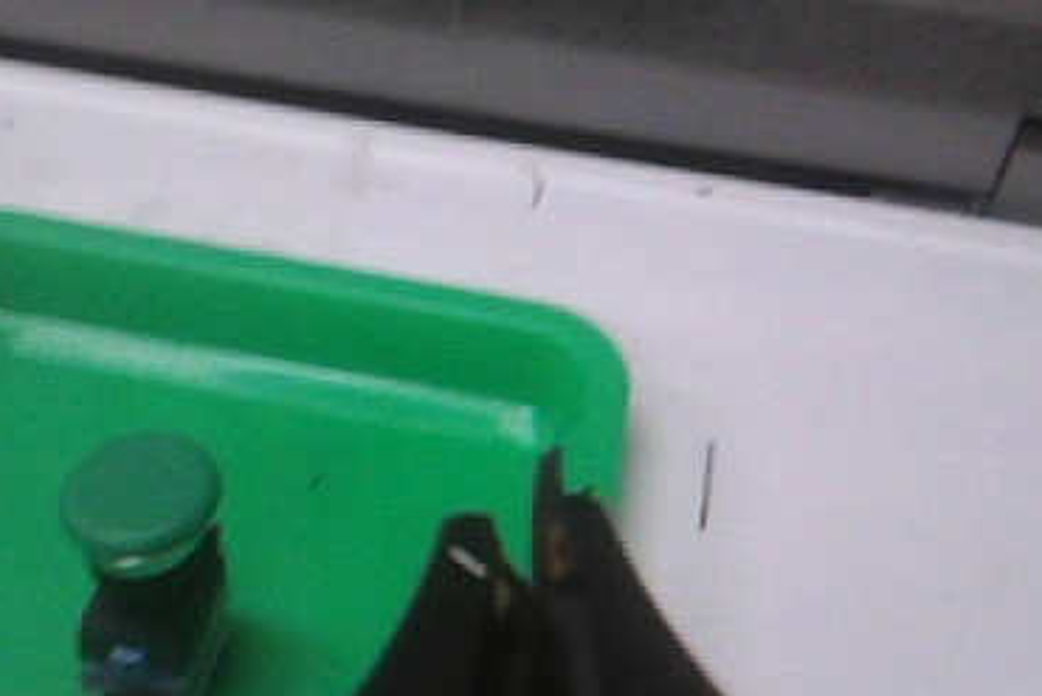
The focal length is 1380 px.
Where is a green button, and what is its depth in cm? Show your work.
Position in the image: (145, 497)
Edge pixels: (82, 544), (211, 458)
Span in pixels = sqrt((211 - 82)**2 + (544 - 458)**2) = 155 px
Physical span ~ 3.6 cm
Distance = focal length * physical span / span in pixels = 1380 * 3.6 / 155 = 32.1 cm
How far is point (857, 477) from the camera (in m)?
0.46
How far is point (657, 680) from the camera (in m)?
0.08
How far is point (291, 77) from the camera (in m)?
0.60
